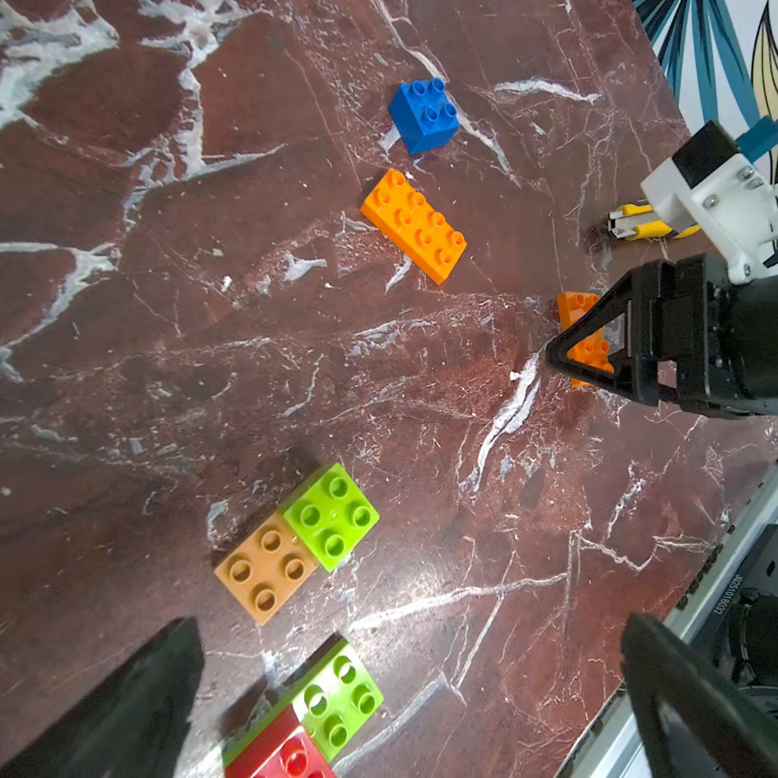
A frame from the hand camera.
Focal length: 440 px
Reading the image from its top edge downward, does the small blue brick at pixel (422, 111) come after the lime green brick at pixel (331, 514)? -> no
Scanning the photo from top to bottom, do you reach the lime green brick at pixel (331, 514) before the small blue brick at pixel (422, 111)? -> no
